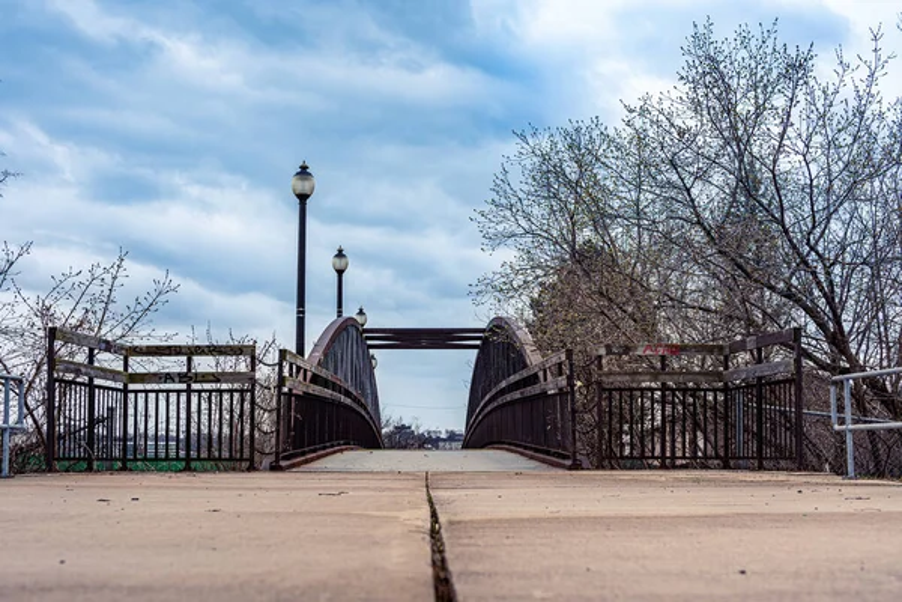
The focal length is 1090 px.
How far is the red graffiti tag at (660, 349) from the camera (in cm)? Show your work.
Edges: (640, 349), (680, 349)
Real span ≈ 41.5 cm
Span in pixels = 680 - 640 = 40 px
Depth = focal length × real span / span in pixels = 1090 × 41.5 / 40 = 1130.9 cm
